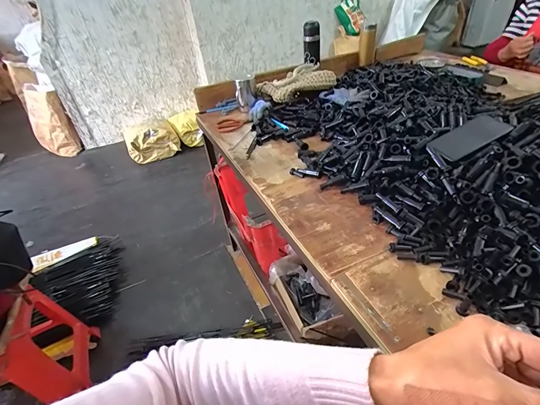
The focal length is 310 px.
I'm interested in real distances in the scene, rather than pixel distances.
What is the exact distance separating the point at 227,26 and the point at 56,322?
222.8 cm

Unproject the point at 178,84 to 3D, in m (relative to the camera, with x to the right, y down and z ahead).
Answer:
(-0.779, -1.009, 2.601)

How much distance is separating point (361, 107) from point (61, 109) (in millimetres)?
2461

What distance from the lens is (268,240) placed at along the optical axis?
1.060 metres

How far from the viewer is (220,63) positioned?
241.3cm

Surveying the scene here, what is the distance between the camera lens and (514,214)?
513mm

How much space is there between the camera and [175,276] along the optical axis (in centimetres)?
152.0

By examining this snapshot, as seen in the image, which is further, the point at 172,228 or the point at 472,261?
the point at 172,228

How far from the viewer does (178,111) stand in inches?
107.38

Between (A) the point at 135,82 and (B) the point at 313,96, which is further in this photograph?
(A) the point at 135,82

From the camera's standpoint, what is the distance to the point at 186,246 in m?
1.711

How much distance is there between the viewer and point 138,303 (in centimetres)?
139.7

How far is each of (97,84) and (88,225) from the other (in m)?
1.314

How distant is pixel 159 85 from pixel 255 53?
830mm

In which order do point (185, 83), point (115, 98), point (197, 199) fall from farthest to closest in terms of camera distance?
point (185, 83), point (115, 98), point (197, 199)

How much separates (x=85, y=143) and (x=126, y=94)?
0.512 m

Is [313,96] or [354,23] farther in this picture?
[354,23]

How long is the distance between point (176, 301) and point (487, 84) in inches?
59.21

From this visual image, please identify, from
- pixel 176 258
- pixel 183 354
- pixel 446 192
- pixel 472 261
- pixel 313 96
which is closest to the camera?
pixel 183 354

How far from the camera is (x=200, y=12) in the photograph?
2175 mm

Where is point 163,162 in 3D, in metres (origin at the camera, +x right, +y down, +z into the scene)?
(-0.795, -0.301, 2.275)

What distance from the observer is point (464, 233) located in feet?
1.732

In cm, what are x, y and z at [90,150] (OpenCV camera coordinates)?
(-142.2, -41.4, 242.2)
